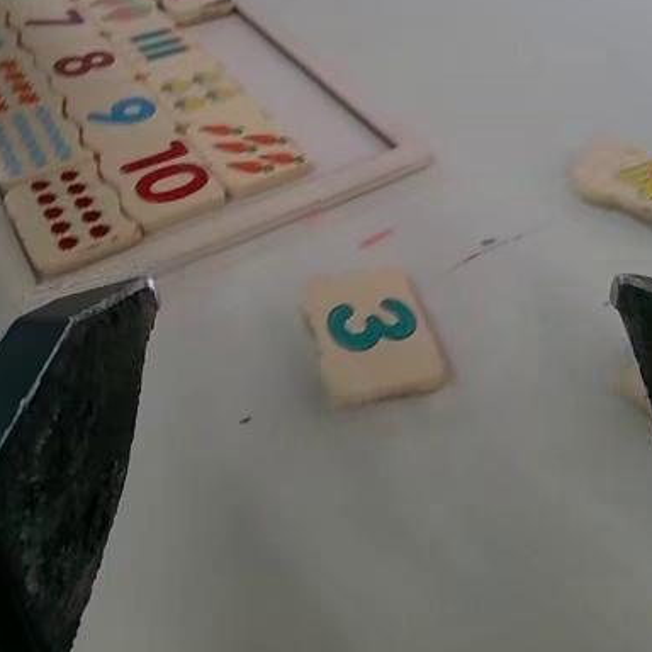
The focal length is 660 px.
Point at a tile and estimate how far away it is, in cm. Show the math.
Position in the image: (379, 352)
Opposite edges: (317, 348), (426, 321)
Size in pixels = sqrt((426 - 317)**2 + (348 - 321)**2) = 112 px
Real size ~ 2.8 cm
Depth = focal length * real size / size in pixels = 660 * 2.8 / 112 = 16.5 cm
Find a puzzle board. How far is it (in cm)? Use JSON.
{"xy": [172, 191], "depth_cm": 19.0}
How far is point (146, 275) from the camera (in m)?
0.171
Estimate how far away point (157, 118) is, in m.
0.216
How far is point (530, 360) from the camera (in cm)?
15.7
